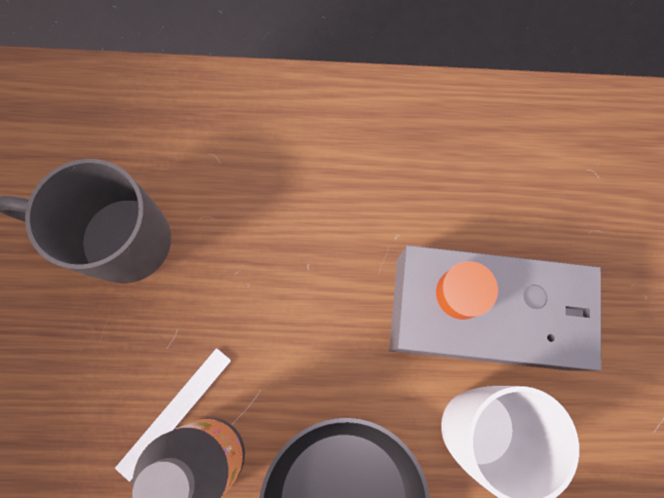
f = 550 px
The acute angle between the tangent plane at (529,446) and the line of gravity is 4 degrees.
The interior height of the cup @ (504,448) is 0.100 m.
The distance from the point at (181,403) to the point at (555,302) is 0.292 m.
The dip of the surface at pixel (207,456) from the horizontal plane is 59 degrees.
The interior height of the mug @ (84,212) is 0.079 m.
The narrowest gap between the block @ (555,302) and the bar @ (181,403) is 0.126 m.
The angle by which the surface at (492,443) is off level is 0 degrees.
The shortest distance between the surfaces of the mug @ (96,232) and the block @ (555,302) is 0.186 m.
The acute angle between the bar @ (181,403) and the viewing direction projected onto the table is 35 degrees.
